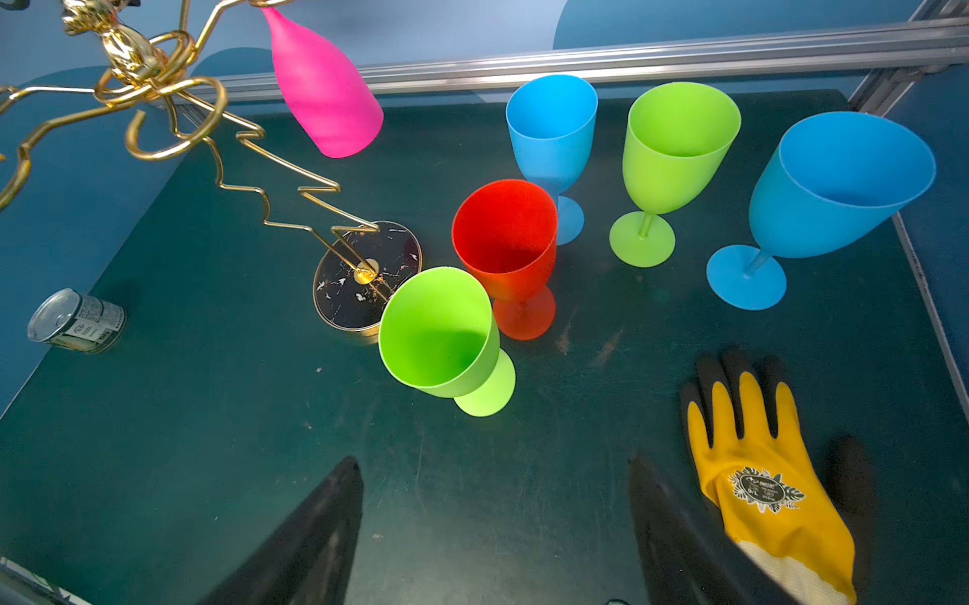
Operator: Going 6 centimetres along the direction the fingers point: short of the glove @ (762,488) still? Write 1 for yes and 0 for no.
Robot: 1
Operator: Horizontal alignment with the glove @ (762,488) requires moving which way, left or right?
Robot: Right.
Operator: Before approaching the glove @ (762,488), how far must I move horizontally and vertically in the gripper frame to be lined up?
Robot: 22.2 centimetres to the right; 17.7 centimetres down.
